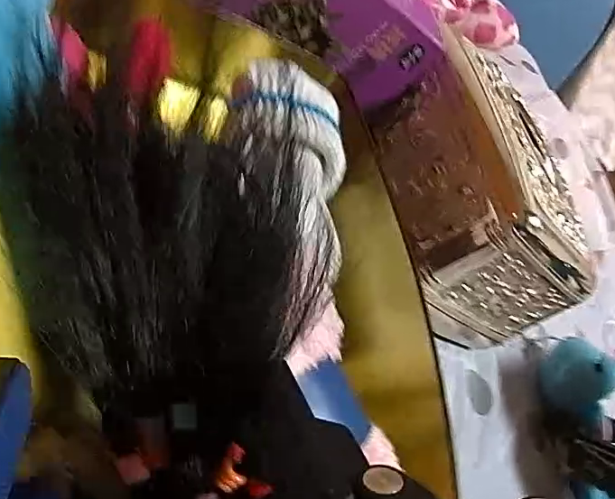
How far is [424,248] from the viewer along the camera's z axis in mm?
285

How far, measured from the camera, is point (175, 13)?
0.793ft

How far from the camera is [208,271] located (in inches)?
4.93

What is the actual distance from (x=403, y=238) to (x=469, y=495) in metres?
0.159

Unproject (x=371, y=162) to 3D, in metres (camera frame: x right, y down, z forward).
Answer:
(0.032, -0.041, 0.265)

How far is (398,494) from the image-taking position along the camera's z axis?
78 millimetres

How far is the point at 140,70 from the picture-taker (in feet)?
0.641

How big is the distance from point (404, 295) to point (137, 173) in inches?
5.55

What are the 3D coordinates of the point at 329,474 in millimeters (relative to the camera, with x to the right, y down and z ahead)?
(5, 34, 82)

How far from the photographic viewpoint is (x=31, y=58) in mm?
130

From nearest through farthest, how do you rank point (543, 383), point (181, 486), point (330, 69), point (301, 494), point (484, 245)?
point (301, 494)
point (181, 486)
point (484, 245)
point (330, 69)
point (543, 383)

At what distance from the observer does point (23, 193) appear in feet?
0.393

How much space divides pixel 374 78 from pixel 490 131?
7.5cm

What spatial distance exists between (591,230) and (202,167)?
714 millimetres

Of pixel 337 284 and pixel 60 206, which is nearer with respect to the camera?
pixel 60 206

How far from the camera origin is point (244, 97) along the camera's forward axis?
220mm

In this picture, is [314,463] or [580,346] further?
[580,346]

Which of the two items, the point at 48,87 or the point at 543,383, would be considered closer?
the point at 48,87

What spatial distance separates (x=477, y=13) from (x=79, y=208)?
346mm

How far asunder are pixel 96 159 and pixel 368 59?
21.5 centimetres

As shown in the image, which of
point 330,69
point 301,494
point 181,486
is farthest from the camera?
point 330,69

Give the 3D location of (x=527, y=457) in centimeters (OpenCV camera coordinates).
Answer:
(16.7, 14.5, 35.9)

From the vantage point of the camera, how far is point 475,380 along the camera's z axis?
1.135 ft
